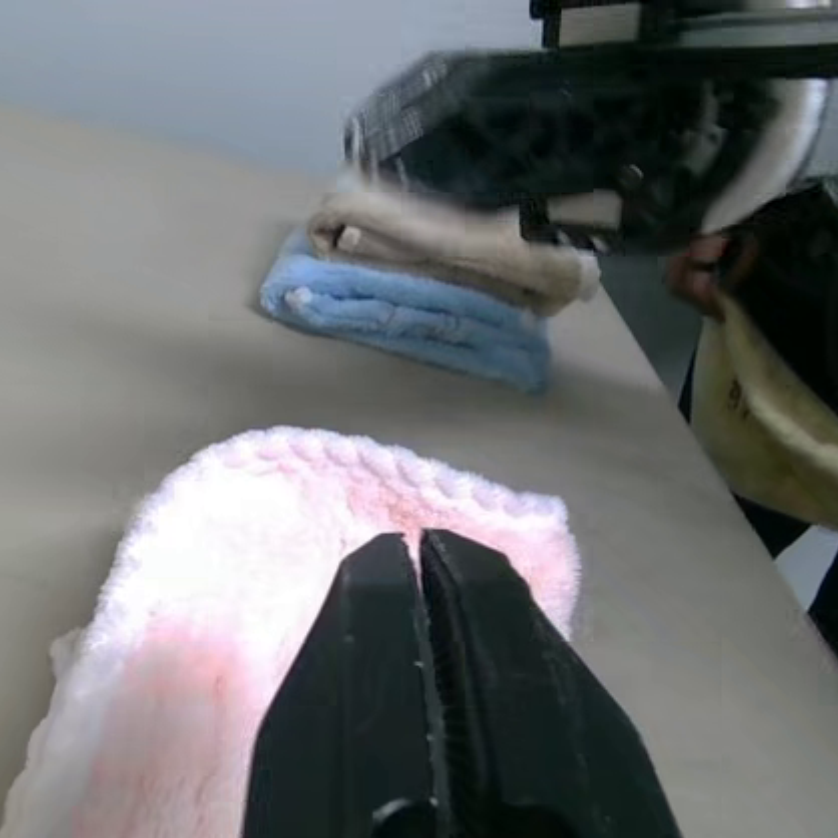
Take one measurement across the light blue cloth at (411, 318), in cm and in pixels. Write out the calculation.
Physical size ~ 14.9 cm
Edge pixels: (270, 269), (548, 366)
Apparent size = sqrt((548 - 270)**2 + (366 - 269)**2) = 294 px
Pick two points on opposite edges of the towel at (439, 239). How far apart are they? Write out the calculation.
Physical size ~ 14.3 cm
Edge pixels: (319, 207), (598, 281)
Apparent size = sqrt((598 - 319)**2 + (281 - 207)**2) = 289 px
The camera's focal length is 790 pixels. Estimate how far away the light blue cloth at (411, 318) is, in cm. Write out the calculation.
Distance from the camera = focal length * physical size / apparent size = 790 * 14.9 / 294 = 40.0 cm
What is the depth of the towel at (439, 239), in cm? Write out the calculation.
Distance from the camera = focal length * physical size / apparent size = 790 * 14.3 / 289 = 39.1 cm
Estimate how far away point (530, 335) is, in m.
0.395
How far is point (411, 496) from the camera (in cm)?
18.0
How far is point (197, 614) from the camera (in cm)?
15.6
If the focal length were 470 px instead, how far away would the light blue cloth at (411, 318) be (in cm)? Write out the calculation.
Distance from the camera = focal length * physical size / apparent size = 470 * 14.9 / 294 = 23.8 cm
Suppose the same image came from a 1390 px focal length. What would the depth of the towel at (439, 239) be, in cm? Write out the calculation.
Distance from the camera = focal length * physical size / apparent size = 1390 * 14.3 / 289 = 68.8 cm
